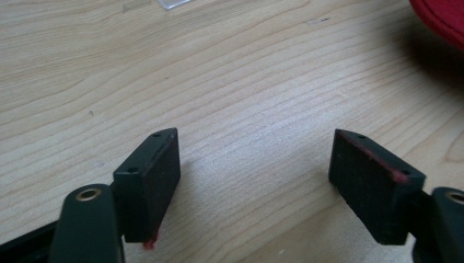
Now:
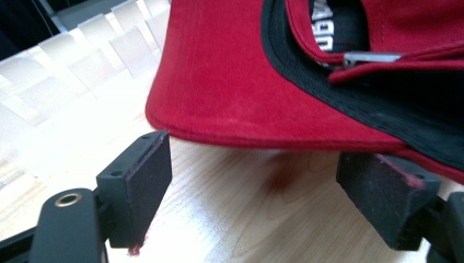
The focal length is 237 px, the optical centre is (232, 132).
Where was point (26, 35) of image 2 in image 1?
out of view
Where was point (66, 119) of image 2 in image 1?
out of view
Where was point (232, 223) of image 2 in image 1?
[438, 125]
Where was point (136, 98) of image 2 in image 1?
out of view
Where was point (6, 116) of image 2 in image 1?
out of view
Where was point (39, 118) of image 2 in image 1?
out of view
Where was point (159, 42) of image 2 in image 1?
out of view
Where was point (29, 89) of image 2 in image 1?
out of view
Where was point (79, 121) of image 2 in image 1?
out of view
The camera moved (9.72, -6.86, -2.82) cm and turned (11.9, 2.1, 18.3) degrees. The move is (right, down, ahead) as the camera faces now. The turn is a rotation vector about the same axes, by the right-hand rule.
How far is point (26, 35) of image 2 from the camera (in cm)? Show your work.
In image 1: out of view, so can't triangulate
Estimated depth ≈ 141.8 cm
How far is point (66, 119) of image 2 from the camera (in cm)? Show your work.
In image 1: out of view, so can't triangulate
Estimated depth ≈ 20.1 cm
